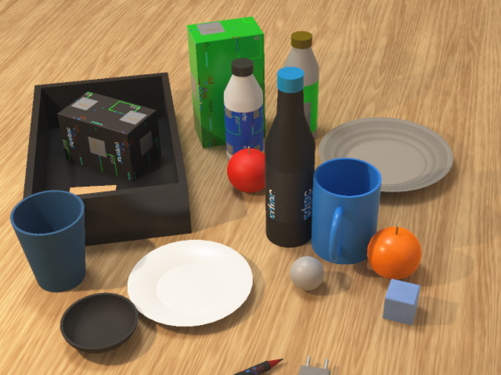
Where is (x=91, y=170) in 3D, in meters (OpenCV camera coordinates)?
(-0.226, -0.024, 1.137)

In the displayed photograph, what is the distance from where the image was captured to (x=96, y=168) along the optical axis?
1.136m

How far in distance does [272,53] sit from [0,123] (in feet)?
1.595

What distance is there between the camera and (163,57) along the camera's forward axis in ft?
4.657

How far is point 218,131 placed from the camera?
46.12 inches

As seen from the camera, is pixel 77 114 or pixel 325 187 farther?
pixel 77 114

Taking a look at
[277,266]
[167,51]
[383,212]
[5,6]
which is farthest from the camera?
[5,6]

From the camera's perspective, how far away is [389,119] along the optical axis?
47.16 inches

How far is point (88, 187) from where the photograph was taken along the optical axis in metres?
1.063

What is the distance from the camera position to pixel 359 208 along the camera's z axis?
0.921 metres

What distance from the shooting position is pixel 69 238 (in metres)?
0.894

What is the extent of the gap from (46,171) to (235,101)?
0.960ft

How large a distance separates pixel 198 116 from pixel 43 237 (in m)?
0.366

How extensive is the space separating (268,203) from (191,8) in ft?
2.405

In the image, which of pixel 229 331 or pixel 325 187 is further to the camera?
pixel 325 187

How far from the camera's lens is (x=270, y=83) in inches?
52.60

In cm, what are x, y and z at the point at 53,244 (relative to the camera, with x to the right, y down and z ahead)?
(-21.9, 6.4, 88.7)
